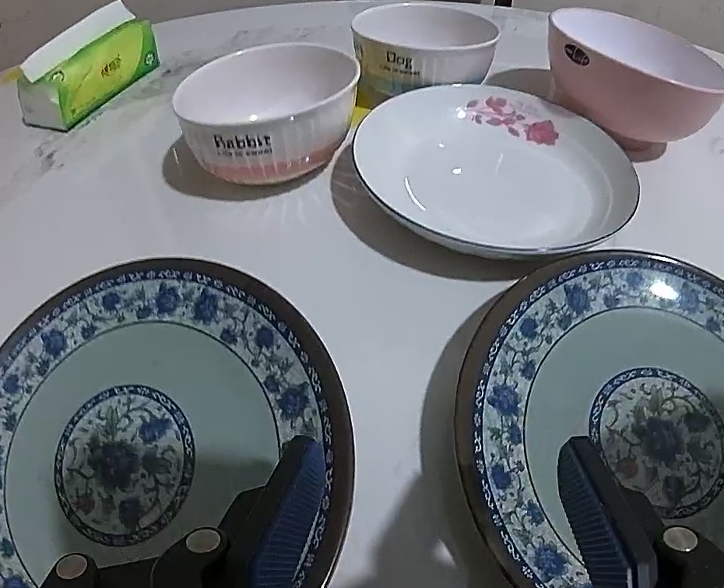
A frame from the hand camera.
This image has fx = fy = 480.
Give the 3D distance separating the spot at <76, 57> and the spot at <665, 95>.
Around 49.1 cm
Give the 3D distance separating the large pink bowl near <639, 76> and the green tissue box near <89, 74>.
Around 45.3 cm
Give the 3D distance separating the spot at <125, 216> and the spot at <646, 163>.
Around 37.3 cm
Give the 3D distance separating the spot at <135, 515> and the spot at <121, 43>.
Around 42.9 cm
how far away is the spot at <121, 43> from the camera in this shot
Around 38.6 cm
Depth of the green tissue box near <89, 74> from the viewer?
Around 36.5 cm
